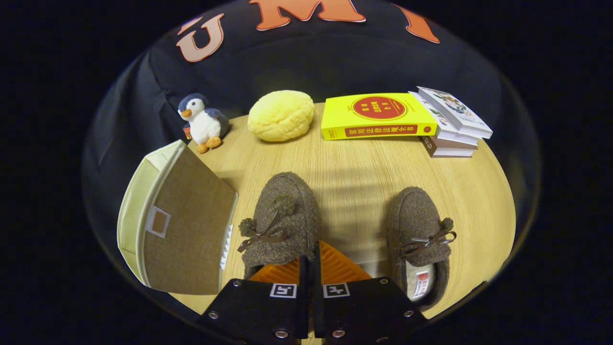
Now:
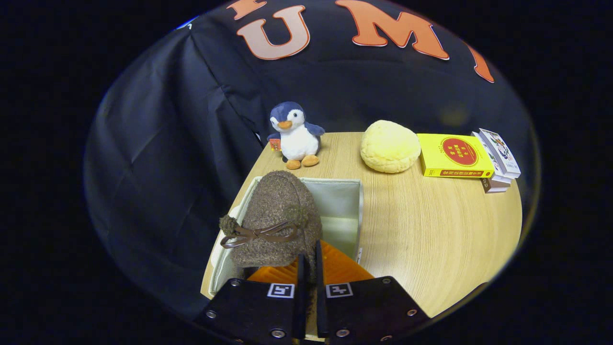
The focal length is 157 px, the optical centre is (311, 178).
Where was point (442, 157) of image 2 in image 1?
[349, 116]
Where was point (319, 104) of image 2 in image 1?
[236, 90]
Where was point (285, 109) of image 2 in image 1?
[186, 100]
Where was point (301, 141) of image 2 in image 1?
[203, 125]
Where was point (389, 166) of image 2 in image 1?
[269, 133]
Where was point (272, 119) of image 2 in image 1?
[178, 110]
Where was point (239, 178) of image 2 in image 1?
hidden
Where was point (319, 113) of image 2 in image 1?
[239, 99]
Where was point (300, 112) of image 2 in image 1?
[198, 100]
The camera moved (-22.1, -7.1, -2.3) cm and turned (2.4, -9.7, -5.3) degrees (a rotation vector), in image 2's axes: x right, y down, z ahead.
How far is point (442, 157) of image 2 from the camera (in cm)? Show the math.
In image 1: (349, 116)
Lens distortion: too large to triangulate
Depth ≈ 33.0 cm
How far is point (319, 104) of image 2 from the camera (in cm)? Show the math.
In image 1: (236, 90)
Lens distortion: too large to triangulate
Depth ≈ 60.1 cm
